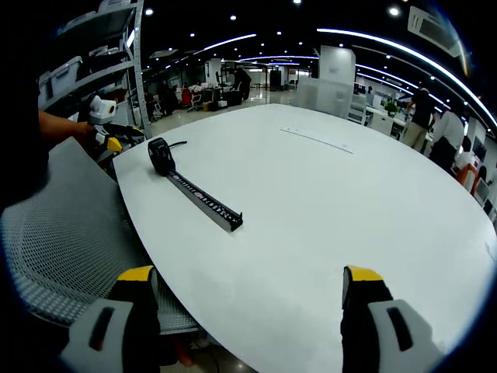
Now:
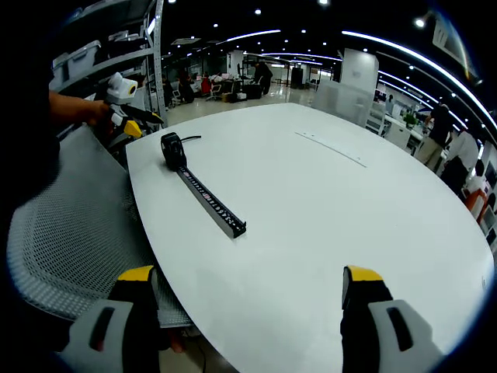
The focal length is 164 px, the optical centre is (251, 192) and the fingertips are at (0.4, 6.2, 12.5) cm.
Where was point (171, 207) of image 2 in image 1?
[163, 209]
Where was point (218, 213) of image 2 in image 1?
[212, 209]
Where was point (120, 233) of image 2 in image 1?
[114, 240]
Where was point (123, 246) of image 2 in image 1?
[118, 253]
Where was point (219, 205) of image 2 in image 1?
[212, 201]
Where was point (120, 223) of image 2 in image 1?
[113, 231]
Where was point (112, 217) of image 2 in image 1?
[105, 225]
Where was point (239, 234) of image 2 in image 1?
[237, 226]
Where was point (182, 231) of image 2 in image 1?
[177, 231]
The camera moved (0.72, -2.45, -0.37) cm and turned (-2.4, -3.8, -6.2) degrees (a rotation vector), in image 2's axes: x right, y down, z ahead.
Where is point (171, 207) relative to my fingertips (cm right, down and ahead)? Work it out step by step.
Match in image 1: (163, 209)
Lens distortion: noticeable, but triangulation still works here
Corrected for the turn = (163, 209) rotated by (2.4, 3.8, 6.2) degrees = (176, 193)
Parallax in y = 193 - 207 = -14 px
Pixels from centre = 193 - 192 = 1 px
Depth = (focal length * move down - pixels from centre * move ahead) / parallax = (164 * (-2.45) - 1 * (-0.37)) / (-14) = (-401.8 - (-0.37)) / (-14) = -401.43 / (-14) = 28.7 cm
Right of the camera ~ -15.3 cm
Down from the camera ~ 2.9 cm
Offset = (right, down, depth) - fingertips = (-15.3, 2.9, 28.7) - (0.4, 6.2, 12.5) = (-15.7, -3.3, 16.2) cm
Would the fingertips close on that exact spot? no
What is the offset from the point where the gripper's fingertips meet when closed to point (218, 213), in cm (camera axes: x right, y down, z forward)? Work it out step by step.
Match in image 1: (212, 209)
Lens distortion: small
Corrected for the turn = (212, 209) rotated by (2.4, 3.8, 6.2) degrees = (222, 198)
Parallax in y = 198 - 213 = -15 px
Pixels from centre = 198 - 192 = 6 px
Depth = (focal length * move down - pixels from centre * move ahead) / parallax = (164 * (-2.45) - 6 * (-0.37)) / (-15) = (-401.8 - (-2.22)) / (-15) = -399.58 / (-15) = 26.6 cm
Right of the camera = (x - centre x) * depth / focal length = (218 - 251) * 26.6 / 164 = -5.4 cm
Down from the camera = (y - centre y) * depth / focal length = (213 - 192) * 26.6 / 164 = 3.4 cm
Offset = (right, down, depth) - fingertips = (-5.4, 3.4, 26.6) - (0.4, 6.2, 12.5) = (-5.8, -2.8, 14.1) cm
Would the fingertips close on that exact spot? no
